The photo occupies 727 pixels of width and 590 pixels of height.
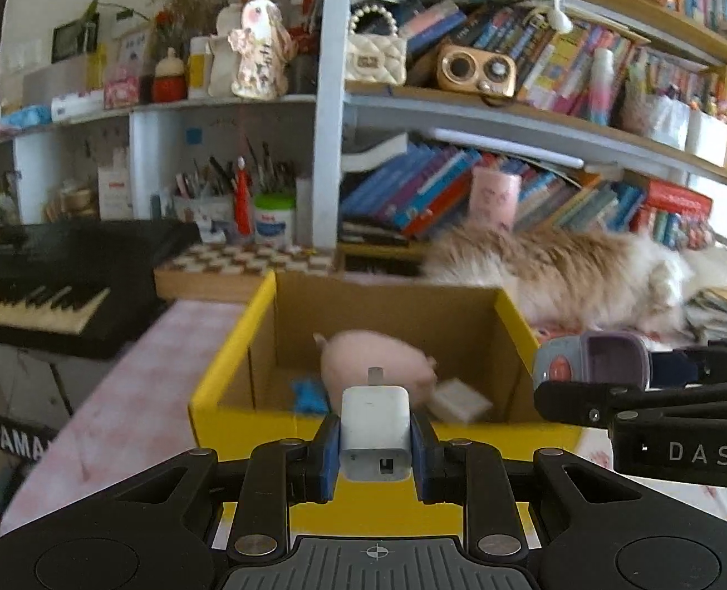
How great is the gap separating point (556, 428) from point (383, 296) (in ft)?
0.751

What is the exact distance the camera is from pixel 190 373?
42.6 cm

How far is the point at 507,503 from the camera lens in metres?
0.067

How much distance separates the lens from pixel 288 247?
27.05 inches

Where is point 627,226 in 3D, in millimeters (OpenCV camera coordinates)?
(553, -155, 744)

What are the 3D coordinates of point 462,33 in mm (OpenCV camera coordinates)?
(170, -471, 621)

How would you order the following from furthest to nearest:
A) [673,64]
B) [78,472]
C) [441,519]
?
1. [673,64]
2. [78,472]
3. [441,519]

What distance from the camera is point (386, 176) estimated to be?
2.457 feet

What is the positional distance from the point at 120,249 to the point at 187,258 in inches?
6.23

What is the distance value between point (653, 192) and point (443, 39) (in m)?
0.548

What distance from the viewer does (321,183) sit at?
0.673 m

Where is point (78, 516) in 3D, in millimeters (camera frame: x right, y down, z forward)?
(-54, 40, 56)

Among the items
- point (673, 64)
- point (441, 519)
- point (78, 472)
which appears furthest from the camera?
point (673, 64)

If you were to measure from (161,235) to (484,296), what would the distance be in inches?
22.80

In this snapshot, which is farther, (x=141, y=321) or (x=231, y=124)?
(x=231, y=124)

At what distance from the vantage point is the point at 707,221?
720mm

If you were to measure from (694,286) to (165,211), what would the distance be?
1073mm

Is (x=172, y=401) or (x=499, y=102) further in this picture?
(x=499, y=102)

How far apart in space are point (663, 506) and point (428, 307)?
354mm

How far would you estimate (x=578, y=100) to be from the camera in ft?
2.150

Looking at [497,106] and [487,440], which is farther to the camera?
[497,106]

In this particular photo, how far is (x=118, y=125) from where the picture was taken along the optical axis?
2.974 ft

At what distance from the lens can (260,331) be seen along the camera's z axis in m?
0.358
